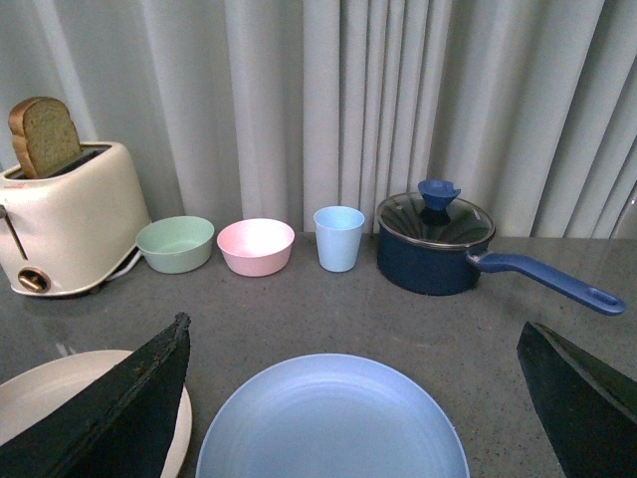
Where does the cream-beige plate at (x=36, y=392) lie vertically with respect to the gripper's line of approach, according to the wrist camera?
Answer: Roughly 25.7 cm down.
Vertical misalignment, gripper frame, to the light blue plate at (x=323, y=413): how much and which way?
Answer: 27.0 cm down in the tool frame.
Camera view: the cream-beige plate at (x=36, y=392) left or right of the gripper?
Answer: Looks like left.
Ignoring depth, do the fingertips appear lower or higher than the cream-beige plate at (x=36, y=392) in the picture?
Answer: The fingertips are higher in the picture.
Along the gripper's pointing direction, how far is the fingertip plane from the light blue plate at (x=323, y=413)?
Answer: 17.8 cm from the fingertips.
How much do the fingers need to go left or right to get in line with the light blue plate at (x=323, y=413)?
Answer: 0.4 cm to the left, approximately.
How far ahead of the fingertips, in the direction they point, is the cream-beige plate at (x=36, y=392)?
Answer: The cream-beige plate at (x=36, y=392): 18.9 cm.
